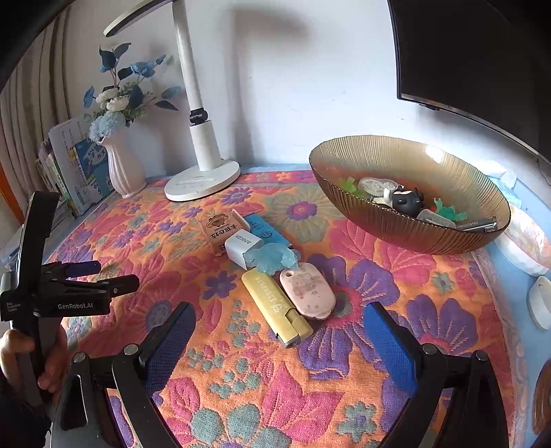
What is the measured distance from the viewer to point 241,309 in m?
0.171

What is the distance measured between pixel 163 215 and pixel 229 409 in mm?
307

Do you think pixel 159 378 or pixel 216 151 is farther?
pixel 216 151

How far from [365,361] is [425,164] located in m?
0.329

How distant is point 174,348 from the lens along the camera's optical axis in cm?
7.9

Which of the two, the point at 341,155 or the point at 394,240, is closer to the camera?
the point at 394,240

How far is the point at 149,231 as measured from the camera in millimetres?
283

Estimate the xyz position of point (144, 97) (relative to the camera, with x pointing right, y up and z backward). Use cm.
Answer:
(-31.1, 34.4, -33.3)

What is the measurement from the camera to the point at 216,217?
24.9cm

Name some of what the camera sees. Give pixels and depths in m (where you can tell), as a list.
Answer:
- blue lighter [263,228]: 0.233 m
- tan card box [216,231]: 0.226 m
- yellow lighter [275,303]: 0.158 m
- ribbed amber bowl [447,237]: 0.120 m
- white charger [243,244]: 0.194 m
- dark monitor [481,62]

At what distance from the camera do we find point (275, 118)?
1.263 feet

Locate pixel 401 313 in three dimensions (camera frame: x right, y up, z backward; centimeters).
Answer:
(10.1, -5.6, -14.6)

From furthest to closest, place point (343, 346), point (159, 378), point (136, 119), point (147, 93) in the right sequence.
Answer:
point (136, 119) > point (147, 93) > point (343, 346) > point (159, 378)

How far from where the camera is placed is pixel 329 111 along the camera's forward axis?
1.148ft

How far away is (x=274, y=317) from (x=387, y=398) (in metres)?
0.103

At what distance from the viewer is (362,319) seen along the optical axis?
0.150 metres

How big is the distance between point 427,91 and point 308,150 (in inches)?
10.77

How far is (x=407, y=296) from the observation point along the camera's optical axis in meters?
0.157
